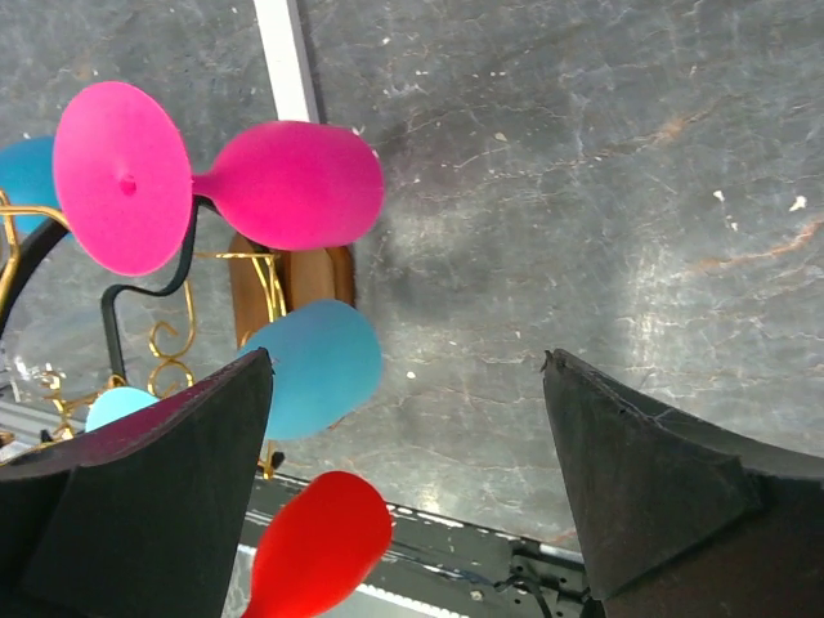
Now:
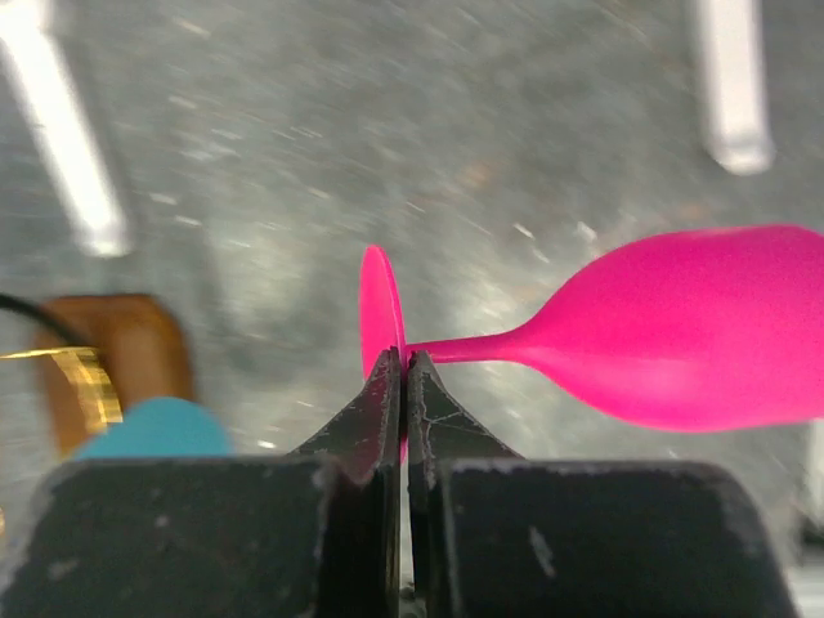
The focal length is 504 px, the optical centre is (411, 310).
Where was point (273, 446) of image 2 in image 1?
[414, 374]
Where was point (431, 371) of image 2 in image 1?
on the gripper
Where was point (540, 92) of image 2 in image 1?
[772, 27]
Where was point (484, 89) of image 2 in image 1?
[700, 25]
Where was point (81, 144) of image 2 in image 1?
[292, 71]
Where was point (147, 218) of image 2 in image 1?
hidden
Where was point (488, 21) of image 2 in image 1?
out of view
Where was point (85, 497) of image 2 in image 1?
on the gripper
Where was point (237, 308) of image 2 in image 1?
[402, 238]
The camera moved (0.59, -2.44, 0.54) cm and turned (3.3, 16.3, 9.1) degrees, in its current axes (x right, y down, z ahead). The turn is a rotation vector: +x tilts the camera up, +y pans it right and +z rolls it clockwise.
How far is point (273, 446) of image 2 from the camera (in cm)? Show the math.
Match in image 1: (414, 374)
Lens distortion: small
Corrected for the turn = (414, 374) rotated by (-3.3, -16.3, -9.1) degrees = (280, 417)
Shift in y = 417 - 446 = -29 px
Pixels from centre = 417 - 310 = 107 px
Depth = (focal length × move down - pixels from centre × move ahead) / shift = (504 × (-2.44) - 107 × 0.54) / (-29) = (-1229.76 - 57.78) / (-29) = -1287.54 / (-29) = 44.4 cm
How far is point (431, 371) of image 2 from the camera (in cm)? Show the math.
Match in image 1: it moves with the camera, so can't triangulate
Estimated depth ≈ 12.7 cm
